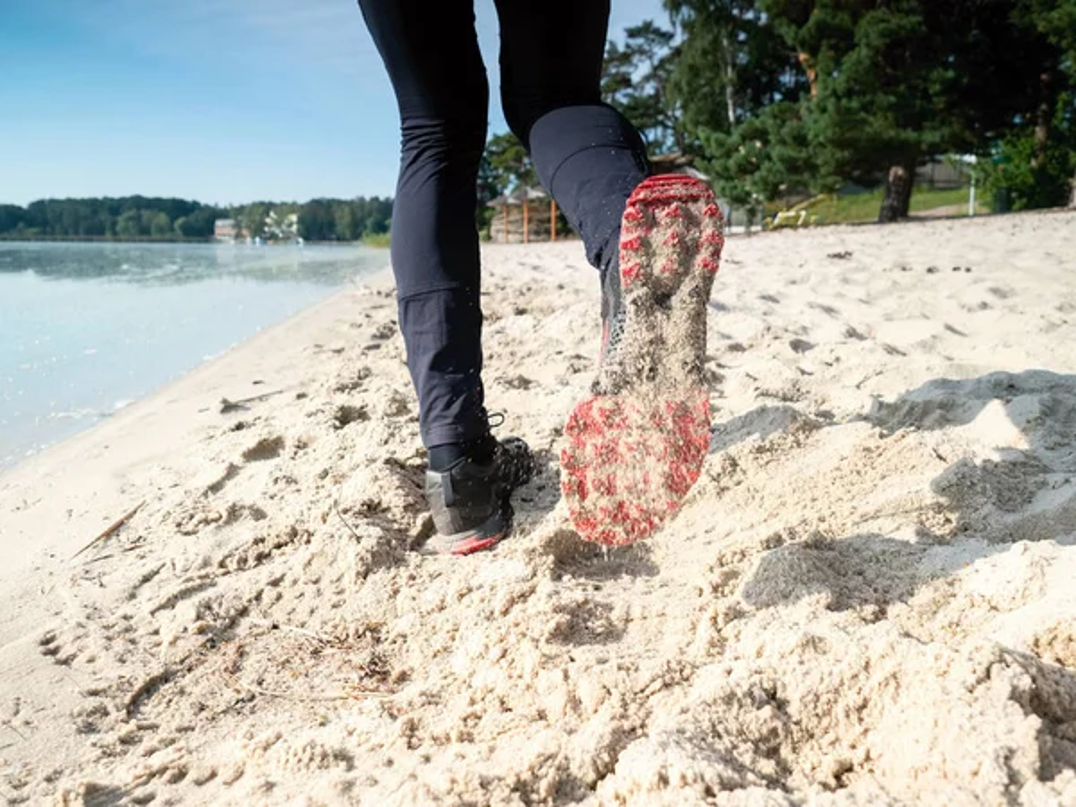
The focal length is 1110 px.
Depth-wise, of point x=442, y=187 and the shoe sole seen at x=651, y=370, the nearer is the shoe sole seen at x=651, y=370.
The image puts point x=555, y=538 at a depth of 97.7cm.
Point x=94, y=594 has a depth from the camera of 100.5cm.
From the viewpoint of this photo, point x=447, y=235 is 100.6cm away.
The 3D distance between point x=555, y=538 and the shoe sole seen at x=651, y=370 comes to 20.6cm.
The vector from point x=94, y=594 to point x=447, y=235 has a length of 45.4cm.
